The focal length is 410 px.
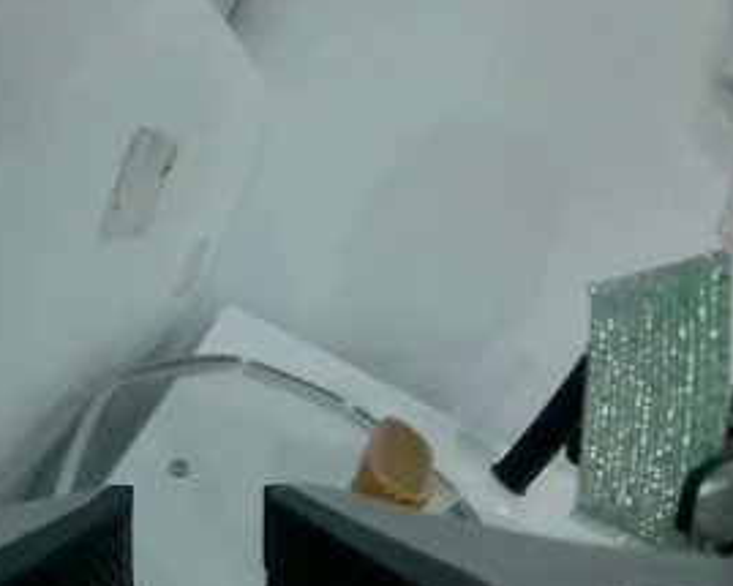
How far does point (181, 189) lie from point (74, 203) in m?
0.117

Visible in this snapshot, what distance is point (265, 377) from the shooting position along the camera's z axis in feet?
1.100

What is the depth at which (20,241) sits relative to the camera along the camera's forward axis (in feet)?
0.334

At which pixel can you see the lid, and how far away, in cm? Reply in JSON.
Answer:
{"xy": [241, 448], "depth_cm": 25.7}

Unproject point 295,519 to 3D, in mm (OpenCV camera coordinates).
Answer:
(-15, 58, 98)

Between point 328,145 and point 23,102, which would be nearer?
point 23,102

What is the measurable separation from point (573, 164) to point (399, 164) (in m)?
0.198

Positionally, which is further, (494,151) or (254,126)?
(494,151)

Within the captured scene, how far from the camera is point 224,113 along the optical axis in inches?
10.42

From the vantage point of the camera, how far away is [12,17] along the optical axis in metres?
0.064

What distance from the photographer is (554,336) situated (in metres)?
0.513

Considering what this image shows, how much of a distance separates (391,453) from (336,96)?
0.344 metres

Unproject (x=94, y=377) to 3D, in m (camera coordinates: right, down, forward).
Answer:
(-0.163, 0.055, 0.211)

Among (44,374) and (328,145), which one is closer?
(44,374)

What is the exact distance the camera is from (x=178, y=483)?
19.8 centimetres

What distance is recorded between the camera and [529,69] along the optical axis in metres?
0.430

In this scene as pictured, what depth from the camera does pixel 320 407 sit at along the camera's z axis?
0.359 m

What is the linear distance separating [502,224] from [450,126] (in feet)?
0.385
